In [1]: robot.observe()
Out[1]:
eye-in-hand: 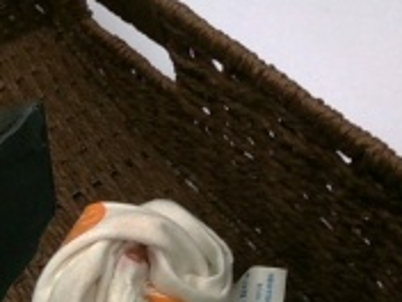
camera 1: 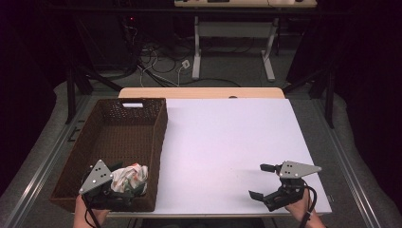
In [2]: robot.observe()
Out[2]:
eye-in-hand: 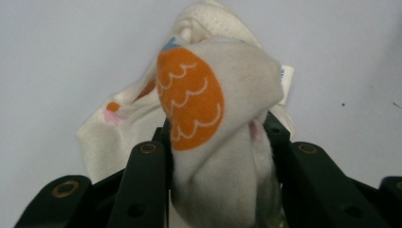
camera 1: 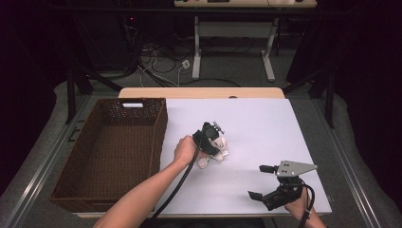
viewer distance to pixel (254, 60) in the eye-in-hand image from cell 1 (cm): 15.4
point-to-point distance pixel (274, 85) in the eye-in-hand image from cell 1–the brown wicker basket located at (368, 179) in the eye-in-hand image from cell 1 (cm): 3.9
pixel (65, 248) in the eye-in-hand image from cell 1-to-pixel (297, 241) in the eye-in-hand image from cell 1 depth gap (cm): 4.0
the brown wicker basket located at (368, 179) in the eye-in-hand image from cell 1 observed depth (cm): 13.7
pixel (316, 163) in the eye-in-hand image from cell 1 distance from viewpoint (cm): 15.6
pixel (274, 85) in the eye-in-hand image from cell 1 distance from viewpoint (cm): 14.8
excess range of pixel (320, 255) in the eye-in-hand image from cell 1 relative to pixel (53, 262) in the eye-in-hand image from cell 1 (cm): 2.9
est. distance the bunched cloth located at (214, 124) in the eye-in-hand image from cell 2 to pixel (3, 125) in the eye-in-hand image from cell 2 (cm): 13.8
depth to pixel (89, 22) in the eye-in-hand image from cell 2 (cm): 13.6
